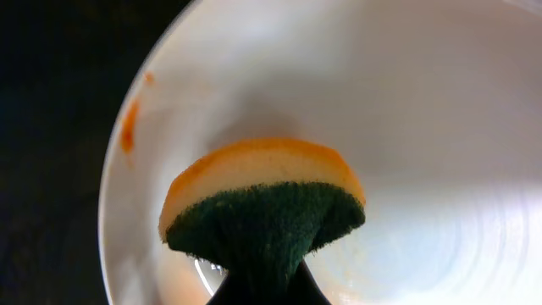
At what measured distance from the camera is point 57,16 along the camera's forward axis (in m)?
0.110

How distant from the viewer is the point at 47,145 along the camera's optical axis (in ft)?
0.350

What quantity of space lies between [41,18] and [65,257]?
0.095 metres

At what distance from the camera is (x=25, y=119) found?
0.106m

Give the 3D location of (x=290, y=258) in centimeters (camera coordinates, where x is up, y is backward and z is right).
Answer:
(-2.8, -7.2, 0.5)

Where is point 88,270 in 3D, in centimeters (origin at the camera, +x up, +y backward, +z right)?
(-4.5, -10.5, -7.1)

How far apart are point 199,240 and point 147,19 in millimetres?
95

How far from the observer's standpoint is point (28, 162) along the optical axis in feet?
0.344

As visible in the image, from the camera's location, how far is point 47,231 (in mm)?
104

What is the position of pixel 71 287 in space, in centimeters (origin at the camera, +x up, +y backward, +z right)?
(-5.1, -10.3, -7.6)

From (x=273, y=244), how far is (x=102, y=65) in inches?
3.95

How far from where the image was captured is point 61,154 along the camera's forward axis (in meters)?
0.107

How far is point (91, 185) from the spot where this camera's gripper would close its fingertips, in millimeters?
74

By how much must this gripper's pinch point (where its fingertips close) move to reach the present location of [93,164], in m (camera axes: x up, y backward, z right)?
(0.029, -0.014, -0.070)

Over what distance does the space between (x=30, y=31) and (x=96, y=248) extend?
9.0cm

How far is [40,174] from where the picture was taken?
0.345 ft

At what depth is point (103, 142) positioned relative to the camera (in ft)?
0.361

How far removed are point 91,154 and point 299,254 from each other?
3.60 inches

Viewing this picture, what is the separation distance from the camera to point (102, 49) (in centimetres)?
11.2
